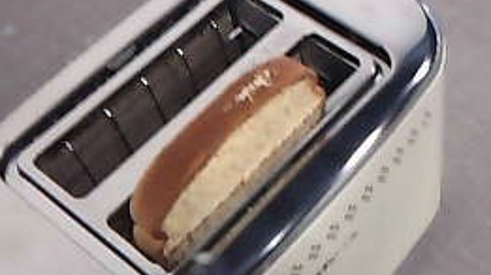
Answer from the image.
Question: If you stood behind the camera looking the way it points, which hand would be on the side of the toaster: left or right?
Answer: Left.

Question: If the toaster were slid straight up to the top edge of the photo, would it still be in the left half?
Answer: Yes.

